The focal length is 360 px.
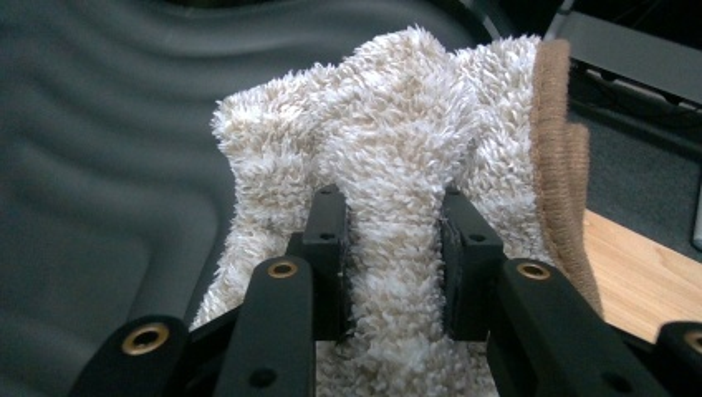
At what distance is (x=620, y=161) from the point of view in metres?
1.370

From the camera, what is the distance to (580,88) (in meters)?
1.671

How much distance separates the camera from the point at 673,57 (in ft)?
3.933

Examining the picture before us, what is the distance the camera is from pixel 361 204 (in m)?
0.097

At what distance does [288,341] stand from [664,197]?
1.656 metres

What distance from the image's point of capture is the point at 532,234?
0.335 ft

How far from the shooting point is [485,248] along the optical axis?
0.076m

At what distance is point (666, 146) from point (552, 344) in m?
1.899

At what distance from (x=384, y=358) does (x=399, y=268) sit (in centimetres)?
2.1

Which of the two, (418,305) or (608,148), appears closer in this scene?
(418,305)

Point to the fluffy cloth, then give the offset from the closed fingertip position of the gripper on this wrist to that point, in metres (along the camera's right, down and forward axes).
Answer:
(398, 191), offset (0.004, -0.010, -0.016)

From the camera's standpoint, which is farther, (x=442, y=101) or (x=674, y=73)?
(x=674, y=73)

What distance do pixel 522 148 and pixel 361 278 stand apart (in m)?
0.062

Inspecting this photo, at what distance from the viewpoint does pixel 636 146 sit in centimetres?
143.7

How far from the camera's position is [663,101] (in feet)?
5.396

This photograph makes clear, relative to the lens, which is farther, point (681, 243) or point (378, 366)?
point (681, 243)

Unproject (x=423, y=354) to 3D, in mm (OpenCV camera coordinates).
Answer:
(17, 37, 85)

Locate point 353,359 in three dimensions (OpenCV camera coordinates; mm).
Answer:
(1, 39, 87)
